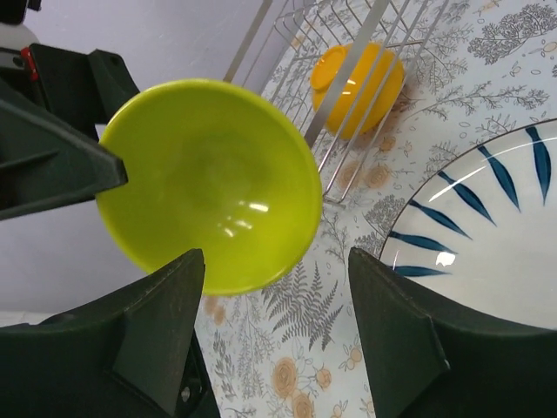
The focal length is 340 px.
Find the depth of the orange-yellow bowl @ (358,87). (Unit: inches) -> 13.4 in
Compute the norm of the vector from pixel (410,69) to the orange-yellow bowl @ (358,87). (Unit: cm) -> 8.6 cm
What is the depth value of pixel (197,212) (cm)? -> 20.1 cm
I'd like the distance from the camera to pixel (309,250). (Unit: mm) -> 411 mm
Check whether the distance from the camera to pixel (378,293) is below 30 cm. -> yes
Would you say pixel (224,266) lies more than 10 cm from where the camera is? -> yes
